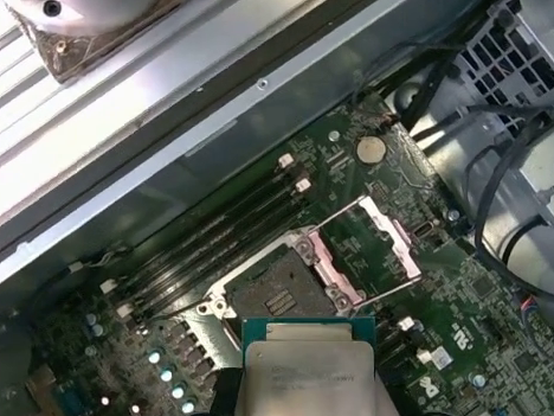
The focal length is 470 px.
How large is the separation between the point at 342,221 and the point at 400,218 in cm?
4.1

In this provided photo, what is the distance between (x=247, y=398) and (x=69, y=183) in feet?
0.353

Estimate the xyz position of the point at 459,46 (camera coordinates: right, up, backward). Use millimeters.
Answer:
(127, 112, -323)

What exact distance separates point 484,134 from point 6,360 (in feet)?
1.138

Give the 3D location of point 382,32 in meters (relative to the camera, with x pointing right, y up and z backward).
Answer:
(0.052, 0.087, -0.231)

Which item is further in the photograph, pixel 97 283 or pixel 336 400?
pixel 97 283

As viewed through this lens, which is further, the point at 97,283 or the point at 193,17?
the point at 193,17

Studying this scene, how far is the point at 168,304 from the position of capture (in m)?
0.329

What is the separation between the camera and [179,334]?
1.058ft

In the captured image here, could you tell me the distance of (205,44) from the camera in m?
0.364

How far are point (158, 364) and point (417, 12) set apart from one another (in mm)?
277

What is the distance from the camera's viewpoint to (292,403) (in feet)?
0.504

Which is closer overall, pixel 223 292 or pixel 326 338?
pixel 326 338

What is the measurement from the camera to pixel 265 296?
1.068ft

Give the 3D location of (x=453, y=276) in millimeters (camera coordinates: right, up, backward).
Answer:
(123, -48, -326)

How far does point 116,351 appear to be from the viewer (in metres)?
0.329

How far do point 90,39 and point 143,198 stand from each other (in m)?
0.179

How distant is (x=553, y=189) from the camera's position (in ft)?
0.809

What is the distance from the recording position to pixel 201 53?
36.4cm

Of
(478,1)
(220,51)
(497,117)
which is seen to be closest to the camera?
(478,1)

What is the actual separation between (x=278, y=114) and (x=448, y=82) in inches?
6.31

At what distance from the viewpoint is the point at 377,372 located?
150 millimetres

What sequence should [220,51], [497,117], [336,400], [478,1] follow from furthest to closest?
1. [220,51]
2. [497,117]
3. [478,1]
4. [336,400]
